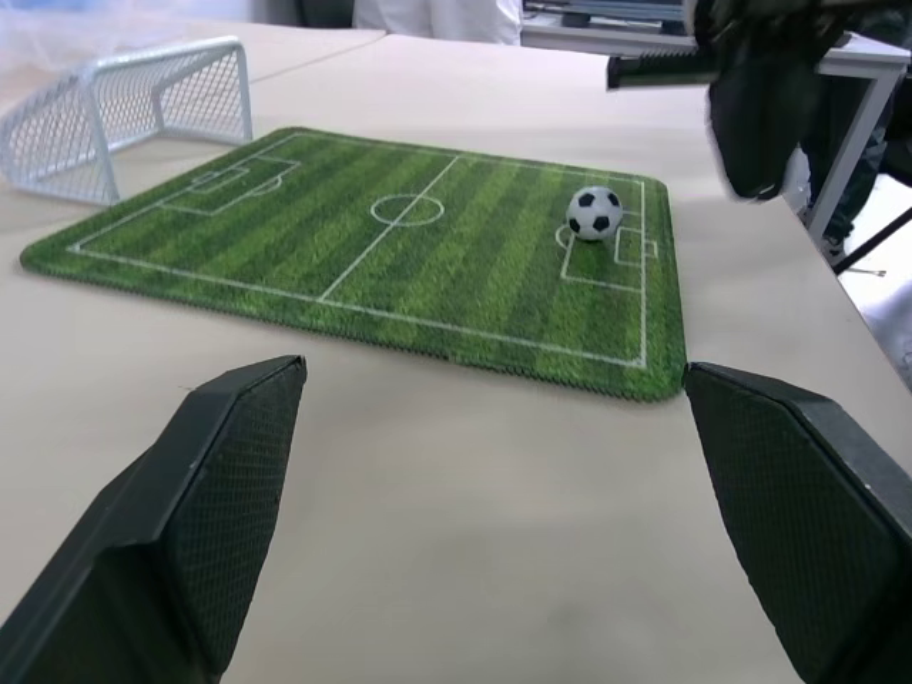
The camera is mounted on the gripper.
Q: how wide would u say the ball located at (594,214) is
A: My estimate is 2.4 cm.
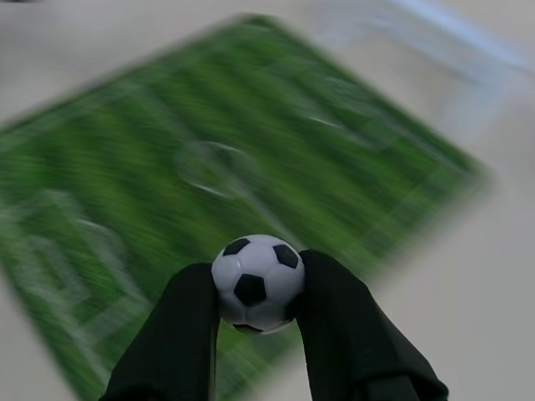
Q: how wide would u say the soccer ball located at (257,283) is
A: My estimate is 1.9 cm.
